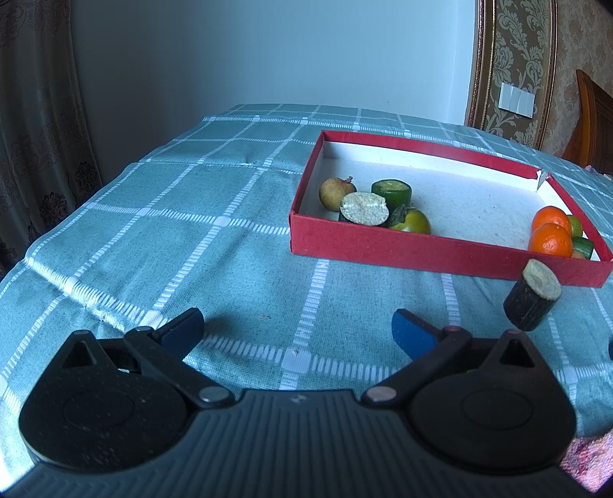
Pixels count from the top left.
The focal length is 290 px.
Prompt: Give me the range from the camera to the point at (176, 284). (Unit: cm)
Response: 17.7

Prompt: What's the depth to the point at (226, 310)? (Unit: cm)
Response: 16.4

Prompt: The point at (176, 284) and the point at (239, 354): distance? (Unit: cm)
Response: 6.9

